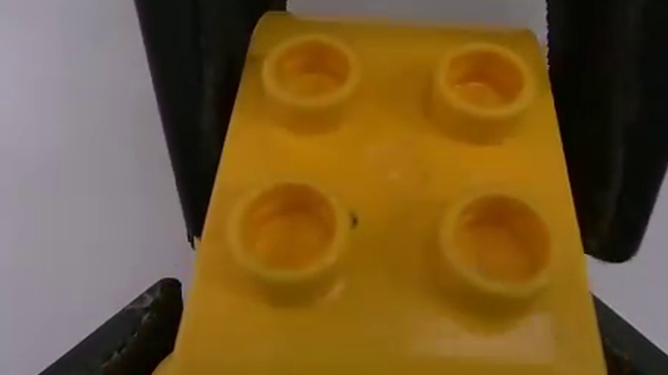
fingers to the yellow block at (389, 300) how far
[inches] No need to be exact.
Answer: About 2 in
